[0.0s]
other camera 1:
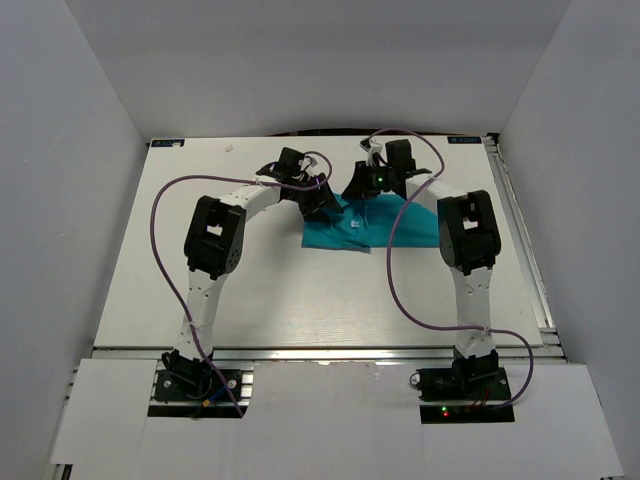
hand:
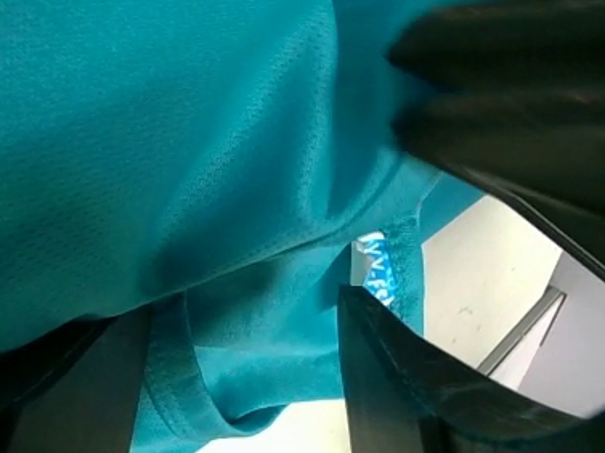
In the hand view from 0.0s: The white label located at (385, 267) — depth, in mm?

Roughly 198 millimetres.

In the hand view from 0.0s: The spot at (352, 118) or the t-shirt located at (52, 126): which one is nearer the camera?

The t-shirt located at (52, 126) is nearer the lens.

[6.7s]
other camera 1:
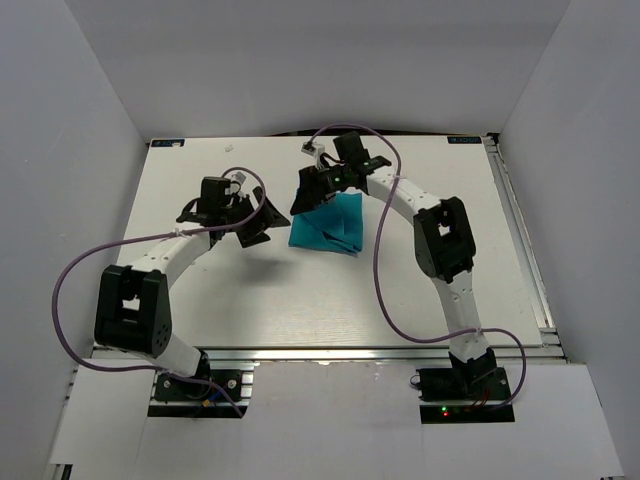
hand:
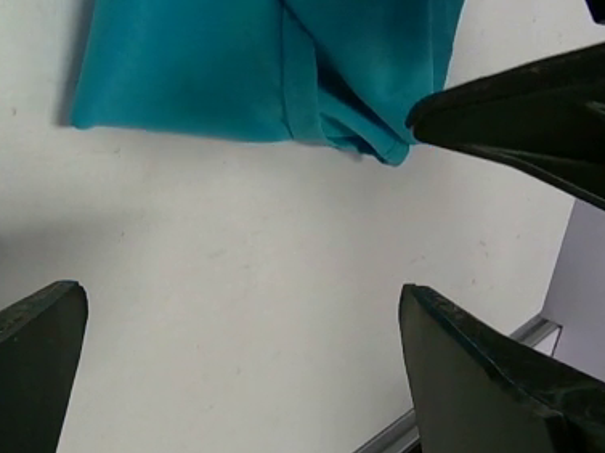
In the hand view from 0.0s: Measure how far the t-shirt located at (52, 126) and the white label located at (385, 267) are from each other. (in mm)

Estimated: 133 millimetres.

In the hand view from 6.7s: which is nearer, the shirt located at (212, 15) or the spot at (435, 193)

the shirt located at (212, 15)

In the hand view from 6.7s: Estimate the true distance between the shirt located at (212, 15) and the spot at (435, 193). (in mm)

266 millimetres or so.

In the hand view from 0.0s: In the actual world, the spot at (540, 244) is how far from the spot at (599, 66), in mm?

Looks like 455 millimetres.

